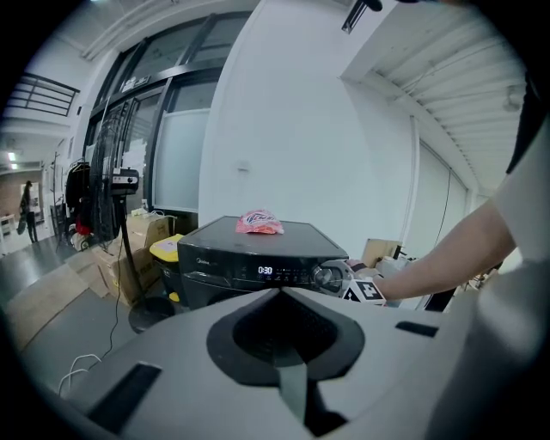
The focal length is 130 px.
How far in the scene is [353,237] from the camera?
1.217 m

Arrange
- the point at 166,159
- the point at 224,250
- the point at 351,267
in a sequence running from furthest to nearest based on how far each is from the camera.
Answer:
the point at 166,159 → the point at 224,250 → the point at 351,267

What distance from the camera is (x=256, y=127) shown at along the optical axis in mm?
950

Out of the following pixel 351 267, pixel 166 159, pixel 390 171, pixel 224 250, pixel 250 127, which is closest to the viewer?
pixel 351 267

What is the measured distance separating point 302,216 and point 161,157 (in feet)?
6.108

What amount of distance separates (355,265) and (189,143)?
1851mm

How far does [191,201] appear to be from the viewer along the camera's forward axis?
135.8 cm

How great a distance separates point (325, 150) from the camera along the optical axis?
1.018 meters

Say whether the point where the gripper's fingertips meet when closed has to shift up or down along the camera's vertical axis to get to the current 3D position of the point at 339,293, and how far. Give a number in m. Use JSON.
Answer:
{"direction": "down", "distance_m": 0.130}

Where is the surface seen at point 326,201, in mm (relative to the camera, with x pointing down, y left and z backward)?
(-186, -453, -1122)

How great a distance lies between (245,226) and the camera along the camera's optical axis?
1.921 ft

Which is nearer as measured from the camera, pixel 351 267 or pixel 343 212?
pixel 351 267

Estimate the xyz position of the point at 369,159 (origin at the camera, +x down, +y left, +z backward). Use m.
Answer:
(-0.619, -0.918, -1.046)

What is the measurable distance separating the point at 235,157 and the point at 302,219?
794mm

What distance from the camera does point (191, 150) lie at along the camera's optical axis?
48.54 inches

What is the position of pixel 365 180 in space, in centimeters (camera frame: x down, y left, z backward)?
(-41.1, -86.7, -109.1)

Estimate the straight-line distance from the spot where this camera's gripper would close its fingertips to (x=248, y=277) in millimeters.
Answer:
308

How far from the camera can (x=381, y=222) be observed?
1.200 meters

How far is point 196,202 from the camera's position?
4.462 feet

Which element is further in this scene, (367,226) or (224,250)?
(367,226)

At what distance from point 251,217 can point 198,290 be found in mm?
395

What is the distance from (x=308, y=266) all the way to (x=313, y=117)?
122.5cm

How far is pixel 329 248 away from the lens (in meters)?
0.459

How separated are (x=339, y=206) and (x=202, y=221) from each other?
1.263 metres

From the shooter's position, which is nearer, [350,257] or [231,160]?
[231,160]

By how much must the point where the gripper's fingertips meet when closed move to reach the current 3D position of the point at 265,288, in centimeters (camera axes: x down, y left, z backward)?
(15.8, 4.2, -27.5)

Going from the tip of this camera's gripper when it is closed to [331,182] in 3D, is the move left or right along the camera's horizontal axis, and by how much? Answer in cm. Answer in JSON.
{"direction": "right", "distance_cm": 47.9}
